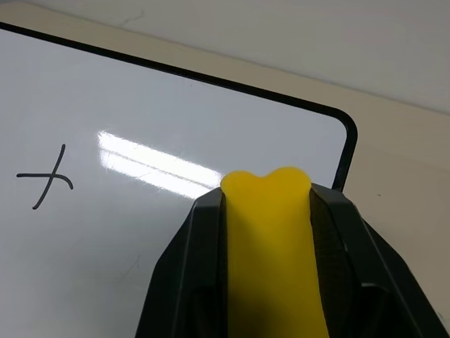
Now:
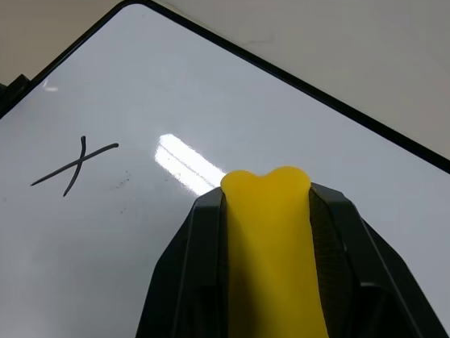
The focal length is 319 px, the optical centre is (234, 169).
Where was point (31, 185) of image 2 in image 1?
out of view
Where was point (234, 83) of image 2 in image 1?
[24, 53]
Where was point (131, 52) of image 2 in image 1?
out of view
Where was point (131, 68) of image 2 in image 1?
out of view
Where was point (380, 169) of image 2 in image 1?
[128, 80]
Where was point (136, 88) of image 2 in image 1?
out of view
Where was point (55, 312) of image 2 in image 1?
out of view
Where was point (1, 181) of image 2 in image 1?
out of view
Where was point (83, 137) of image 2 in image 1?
out of view
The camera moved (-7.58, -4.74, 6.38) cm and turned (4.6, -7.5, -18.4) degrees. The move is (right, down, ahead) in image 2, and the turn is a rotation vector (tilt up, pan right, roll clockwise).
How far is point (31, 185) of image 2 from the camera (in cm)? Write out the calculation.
In image 1: out of view, so can't triangulate
Depth ≈ 14.2 cm
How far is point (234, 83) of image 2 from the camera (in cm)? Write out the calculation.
In image 1: (24, 53)
Lens distortion: small
With the camera's turn undone = (24, 53) rotated by (-4.6, 7.5, 18.4) degrees = (122, 39)
Parallax in x = 122 − 234 = -112 px
Pixels from centre = 122 − 234 = -112 px
Depth = (focal length × move right − pixels from centre × move ahead) ÷ parallax = (319 × (-7.58) − (-112) × 6.38) ÷ (-112) = (-2418.02 − (-714.56)) ÷ (-112) = -1703.46 ÷ (-112) = 15.2 cm
